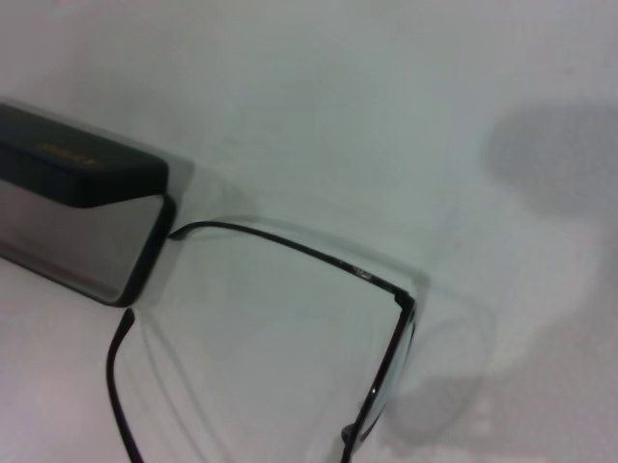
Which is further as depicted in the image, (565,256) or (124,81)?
(124,81)

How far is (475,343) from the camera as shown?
0.281 meters

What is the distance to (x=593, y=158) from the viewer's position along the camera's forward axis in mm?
287

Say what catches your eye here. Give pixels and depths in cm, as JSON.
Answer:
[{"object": "case lid", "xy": [78, 174], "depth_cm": 25.8}]

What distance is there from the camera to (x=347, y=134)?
318mm

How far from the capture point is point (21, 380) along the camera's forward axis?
1.085ft

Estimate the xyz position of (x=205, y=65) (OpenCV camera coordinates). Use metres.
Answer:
(-0.066, -0.101, 0.352)

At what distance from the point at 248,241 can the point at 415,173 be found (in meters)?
0.096

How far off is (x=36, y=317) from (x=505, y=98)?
285 mm

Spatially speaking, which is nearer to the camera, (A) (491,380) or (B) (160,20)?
(A) (491,380)

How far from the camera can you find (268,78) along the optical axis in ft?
1.107

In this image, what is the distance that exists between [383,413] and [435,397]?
0.026 m

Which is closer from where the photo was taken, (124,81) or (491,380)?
(491,380)

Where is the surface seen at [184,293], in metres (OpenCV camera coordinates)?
(-0.071, 0.033, 0.319)

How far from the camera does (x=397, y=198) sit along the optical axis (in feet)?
0.997

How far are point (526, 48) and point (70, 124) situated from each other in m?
0.265

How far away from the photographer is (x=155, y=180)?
1.034 feet

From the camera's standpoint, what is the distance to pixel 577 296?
0.275 metres
